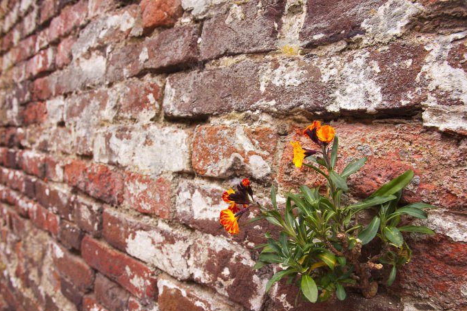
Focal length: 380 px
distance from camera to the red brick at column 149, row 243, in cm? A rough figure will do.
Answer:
51cm
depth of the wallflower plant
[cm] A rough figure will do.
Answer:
30cm
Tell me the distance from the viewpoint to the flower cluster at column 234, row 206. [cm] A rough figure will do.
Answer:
34cm
